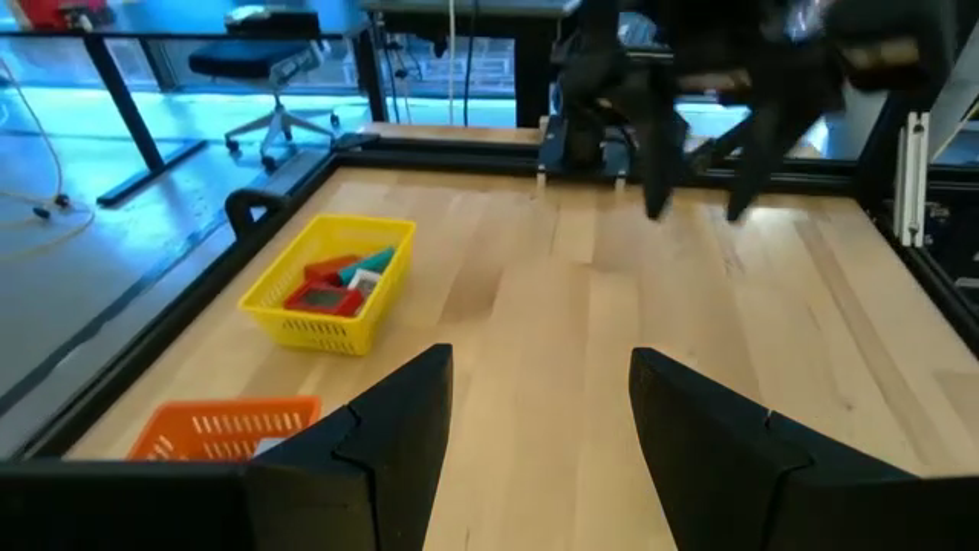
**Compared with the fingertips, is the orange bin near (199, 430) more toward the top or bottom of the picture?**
bottom

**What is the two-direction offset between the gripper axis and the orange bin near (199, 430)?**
21.8cm to the left, then 16.2cm down

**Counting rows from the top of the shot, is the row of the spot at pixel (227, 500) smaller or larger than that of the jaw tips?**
larger

